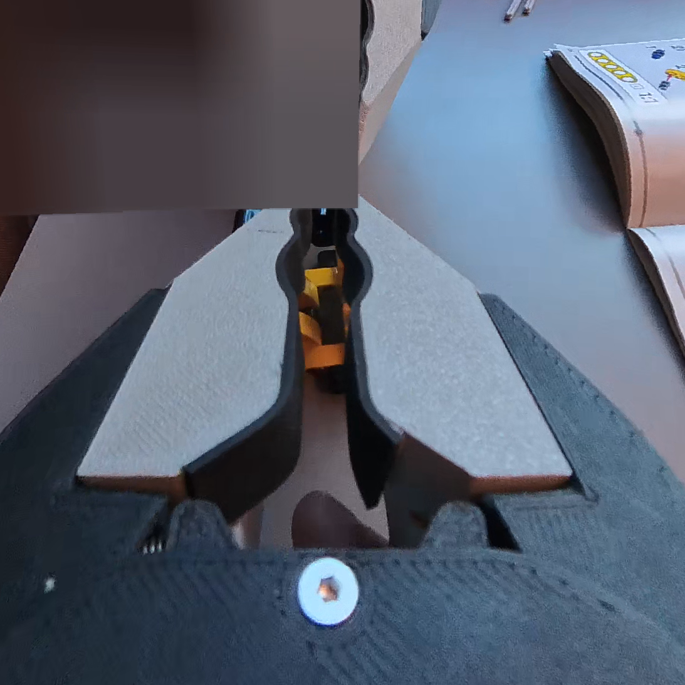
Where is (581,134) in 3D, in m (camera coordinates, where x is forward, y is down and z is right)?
(0.228, -0.100, 0.113)

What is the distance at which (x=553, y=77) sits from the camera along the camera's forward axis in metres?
0.243

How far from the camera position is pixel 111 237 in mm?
216

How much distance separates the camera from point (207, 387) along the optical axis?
0.257 feet

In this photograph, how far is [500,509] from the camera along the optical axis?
0.067 metres

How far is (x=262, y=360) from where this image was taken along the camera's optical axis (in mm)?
82

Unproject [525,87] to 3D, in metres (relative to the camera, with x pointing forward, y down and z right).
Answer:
(0.241, -0.132, 0.094)

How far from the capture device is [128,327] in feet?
0.285

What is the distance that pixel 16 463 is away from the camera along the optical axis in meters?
0.068

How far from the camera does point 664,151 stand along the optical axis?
19.4 centimetres

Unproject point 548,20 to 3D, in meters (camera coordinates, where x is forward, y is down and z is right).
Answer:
(0.261, -0.185, 0.118)

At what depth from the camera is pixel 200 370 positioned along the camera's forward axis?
8.1 cm
